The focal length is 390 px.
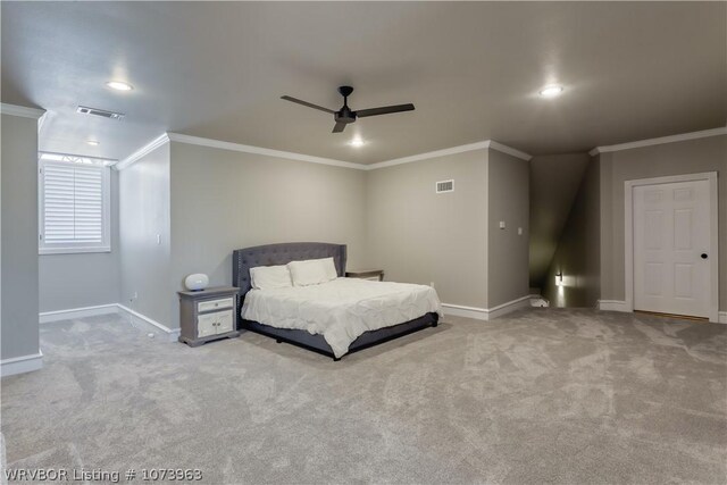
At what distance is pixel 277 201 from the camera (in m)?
5.88

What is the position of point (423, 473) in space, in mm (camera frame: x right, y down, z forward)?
(315, 1216, 2031)

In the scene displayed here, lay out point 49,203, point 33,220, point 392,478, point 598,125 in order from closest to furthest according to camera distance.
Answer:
point 392,478
point 33,220
point 598,125
point 49,203

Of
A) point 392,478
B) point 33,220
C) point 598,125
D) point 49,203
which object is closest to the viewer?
point 392,478

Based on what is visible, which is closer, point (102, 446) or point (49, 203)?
point (102, 446)

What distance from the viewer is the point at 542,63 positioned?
2.97m

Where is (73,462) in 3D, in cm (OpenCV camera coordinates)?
(-163, 124, 216)

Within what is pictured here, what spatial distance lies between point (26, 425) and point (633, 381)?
4.57m

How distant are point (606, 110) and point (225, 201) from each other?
4.73 m

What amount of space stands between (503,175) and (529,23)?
3674mm

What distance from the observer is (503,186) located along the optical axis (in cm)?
592

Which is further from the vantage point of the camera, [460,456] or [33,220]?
[33,220]

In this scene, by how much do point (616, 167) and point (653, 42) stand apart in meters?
3.75

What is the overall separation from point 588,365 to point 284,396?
2805 millimetres

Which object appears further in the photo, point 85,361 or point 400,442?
point 85,361

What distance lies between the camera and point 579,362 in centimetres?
369

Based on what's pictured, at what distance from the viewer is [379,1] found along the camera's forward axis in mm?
2166

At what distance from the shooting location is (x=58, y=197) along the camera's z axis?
19.5ft

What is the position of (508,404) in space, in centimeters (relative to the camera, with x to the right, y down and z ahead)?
(106, 119, 282)

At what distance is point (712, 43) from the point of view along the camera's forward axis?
2.70 meters

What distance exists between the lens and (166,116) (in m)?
4.09

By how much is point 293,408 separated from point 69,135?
14.9 ft

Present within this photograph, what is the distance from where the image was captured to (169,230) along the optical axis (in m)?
4.76
